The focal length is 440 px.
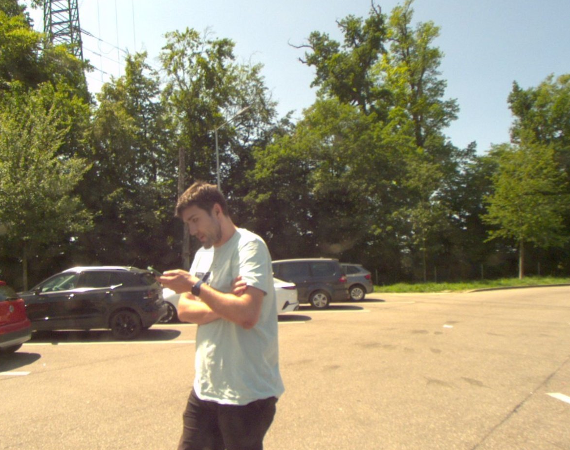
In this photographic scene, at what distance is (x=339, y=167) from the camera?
31.1m

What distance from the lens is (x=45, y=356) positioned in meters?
7.80

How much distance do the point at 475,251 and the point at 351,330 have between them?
29330 mm

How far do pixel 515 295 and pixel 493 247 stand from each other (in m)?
20.0

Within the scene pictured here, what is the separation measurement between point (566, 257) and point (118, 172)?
118 ft

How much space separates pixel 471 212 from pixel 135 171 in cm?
2487

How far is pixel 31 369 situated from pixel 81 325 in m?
2.06

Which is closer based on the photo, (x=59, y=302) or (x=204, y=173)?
(x=59, y=302)

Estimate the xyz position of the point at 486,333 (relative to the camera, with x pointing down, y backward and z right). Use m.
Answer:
(2.43, -10.32, 4.31)

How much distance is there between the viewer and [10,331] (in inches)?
266

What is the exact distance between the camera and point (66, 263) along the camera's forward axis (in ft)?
77.4

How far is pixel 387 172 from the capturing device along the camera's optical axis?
29793 mm

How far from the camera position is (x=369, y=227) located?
27.3 m

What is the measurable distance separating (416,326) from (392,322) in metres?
0.79

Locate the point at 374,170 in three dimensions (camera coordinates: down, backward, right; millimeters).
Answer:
(-3436, -31221, 5643)

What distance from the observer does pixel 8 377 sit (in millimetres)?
6256

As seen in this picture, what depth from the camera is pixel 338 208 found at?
1167 inches

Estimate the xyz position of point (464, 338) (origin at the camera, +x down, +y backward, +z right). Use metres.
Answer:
(2.39, -9.67, 3.62)

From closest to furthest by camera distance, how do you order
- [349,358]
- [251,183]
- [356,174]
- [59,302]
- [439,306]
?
[349,358] → [59,302] → [439,306] → [251,183] → [356,174]

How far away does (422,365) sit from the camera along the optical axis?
7236 millimetres

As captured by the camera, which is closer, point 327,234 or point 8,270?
point 8,270

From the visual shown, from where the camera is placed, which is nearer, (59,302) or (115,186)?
(59,302)

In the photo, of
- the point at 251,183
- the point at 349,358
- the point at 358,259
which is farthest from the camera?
the point at 358,259
